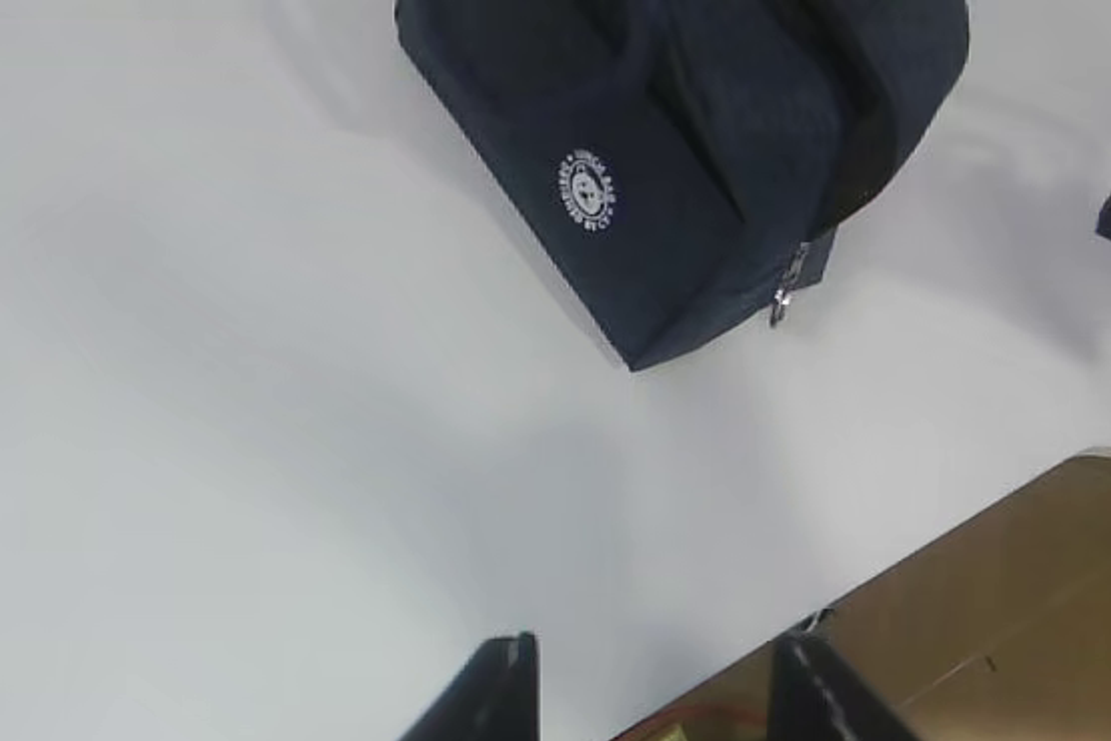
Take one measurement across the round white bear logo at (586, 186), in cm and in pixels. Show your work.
True size ~ 3.5 cm
Edge pixels: (574, 151), (600, 228)
Size in pixels = sqrt((600 - 574)**2 + (228 - 151)**2) = 81 px
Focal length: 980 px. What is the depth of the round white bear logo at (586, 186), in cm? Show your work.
Depth = focal length * true size / size in pixels = 980 * 3.5 / 81 = 42.3 cm
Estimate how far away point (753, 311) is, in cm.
49.4
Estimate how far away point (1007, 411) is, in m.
0.521
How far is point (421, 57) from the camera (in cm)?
48.7
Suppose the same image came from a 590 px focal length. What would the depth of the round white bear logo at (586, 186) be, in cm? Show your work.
Depth = focal length * true size / size in pixels = 590 * 3.5 / 81 = 25.5 cm
